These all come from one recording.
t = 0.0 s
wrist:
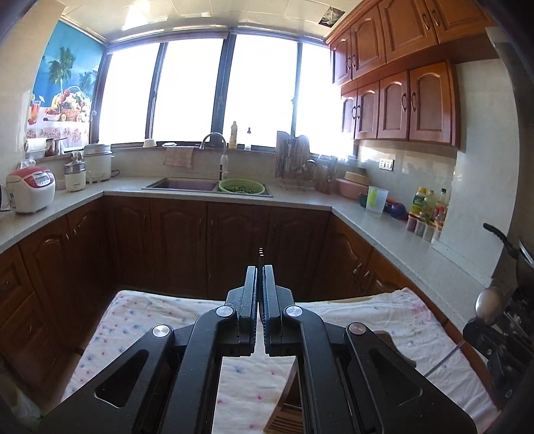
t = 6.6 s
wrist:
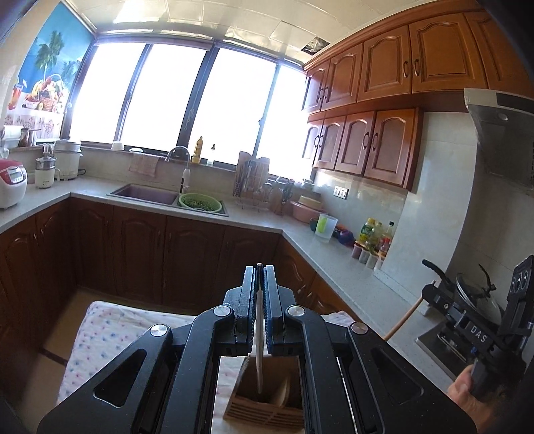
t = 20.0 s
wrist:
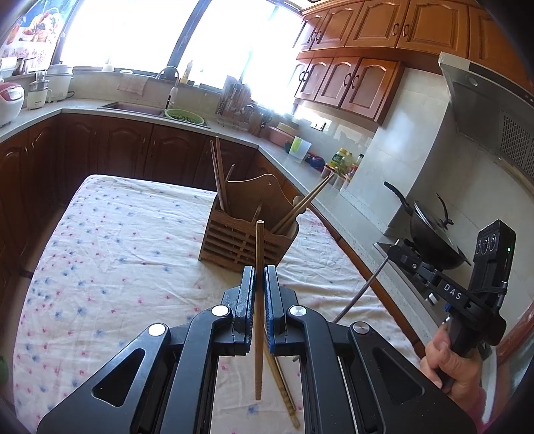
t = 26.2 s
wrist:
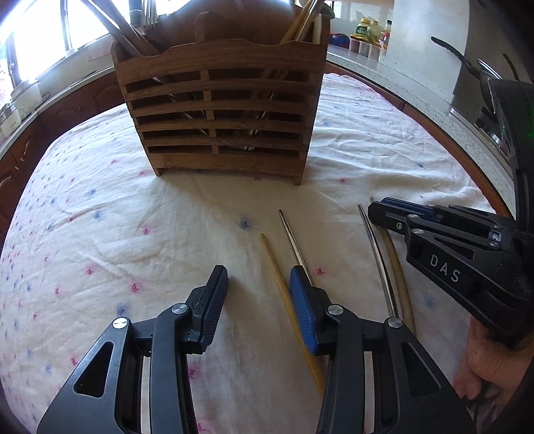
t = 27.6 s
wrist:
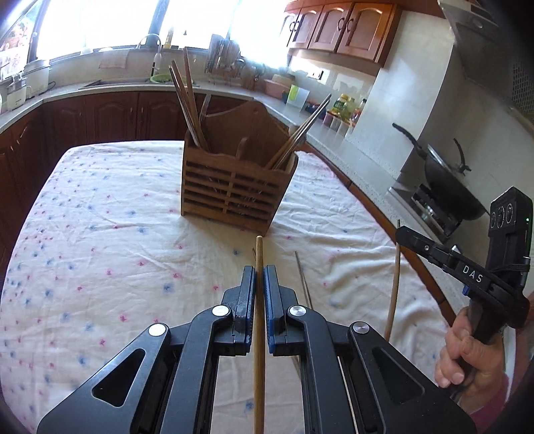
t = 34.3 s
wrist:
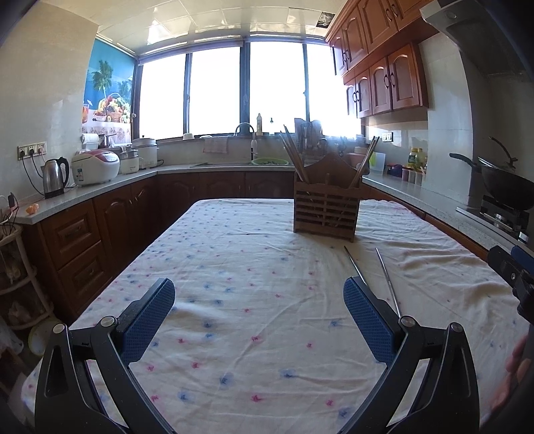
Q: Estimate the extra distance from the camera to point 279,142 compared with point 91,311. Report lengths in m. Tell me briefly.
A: Point 279,142 is 1.67 m farther back.
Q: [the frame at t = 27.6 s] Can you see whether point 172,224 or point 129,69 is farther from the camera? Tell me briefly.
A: The farther one is point 129,69.
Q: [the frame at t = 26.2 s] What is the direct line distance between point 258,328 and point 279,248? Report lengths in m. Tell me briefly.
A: ~0.05 m
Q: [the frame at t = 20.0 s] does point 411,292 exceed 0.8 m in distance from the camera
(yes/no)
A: No.
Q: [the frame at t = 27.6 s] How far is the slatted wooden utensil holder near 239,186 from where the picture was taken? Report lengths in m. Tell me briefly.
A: Its depth is about 0.28 m.
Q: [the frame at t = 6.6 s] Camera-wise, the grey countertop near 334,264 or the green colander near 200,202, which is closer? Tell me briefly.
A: Looks like the grey countertop.
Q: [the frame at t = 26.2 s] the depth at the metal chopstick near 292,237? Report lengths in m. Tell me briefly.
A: Depth: 0.14 m.
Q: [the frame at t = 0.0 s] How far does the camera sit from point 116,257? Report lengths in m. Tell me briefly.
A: It's about 1.19 m away.
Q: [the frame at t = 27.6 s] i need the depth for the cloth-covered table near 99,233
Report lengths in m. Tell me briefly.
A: Approximately 0.23 m.
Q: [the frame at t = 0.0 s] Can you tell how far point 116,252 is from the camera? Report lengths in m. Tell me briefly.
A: Approximately 1.17 m.
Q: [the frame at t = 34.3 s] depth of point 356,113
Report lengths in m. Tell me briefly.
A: I'd say 1.53 m.
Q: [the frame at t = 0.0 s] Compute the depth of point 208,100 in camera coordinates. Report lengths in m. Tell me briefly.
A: 1.57 m.
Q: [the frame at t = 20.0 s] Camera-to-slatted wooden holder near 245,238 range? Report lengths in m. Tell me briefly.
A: Somewhere near 0.34 m.
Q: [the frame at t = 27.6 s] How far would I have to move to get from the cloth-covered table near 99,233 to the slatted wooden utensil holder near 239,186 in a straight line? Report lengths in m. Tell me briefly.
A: ~0.21 m
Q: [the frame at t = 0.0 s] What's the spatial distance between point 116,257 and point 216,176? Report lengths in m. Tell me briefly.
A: 0.98 m
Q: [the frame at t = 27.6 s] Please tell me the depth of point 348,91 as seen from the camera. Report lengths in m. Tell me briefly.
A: Close to 1.09 m.
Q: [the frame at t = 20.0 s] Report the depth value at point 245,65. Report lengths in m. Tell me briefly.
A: The depth is 1.56 m.
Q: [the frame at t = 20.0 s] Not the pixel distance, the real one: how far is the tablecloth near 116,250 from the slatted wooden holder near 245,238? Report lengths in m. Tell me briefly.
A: Roughly 0.24 m in a straight line.
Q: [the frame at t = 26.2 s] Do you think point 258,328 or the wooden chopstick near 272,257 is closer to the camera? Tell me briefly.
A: Point 258,328, it seems.
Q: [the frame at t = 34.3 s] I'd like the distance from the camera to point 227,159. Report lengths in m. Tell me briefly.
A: I'd estimate 1.92 m.
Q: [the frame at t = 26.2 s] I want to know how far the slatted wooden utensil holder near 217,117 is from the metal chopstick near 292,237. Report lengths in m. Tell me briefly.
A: Best guess: 0.10 m.
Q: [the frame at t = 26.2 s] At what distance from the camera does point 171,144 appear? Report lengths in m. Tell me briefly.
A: Roughly 0.15 m.
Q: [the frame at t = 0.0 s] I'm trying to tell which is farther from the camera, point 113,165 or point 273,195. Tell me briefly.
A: Point 113,165.
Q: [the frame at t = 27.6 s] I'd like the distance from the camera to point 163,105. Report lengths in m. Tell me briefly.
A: 0.98 m from the camera.
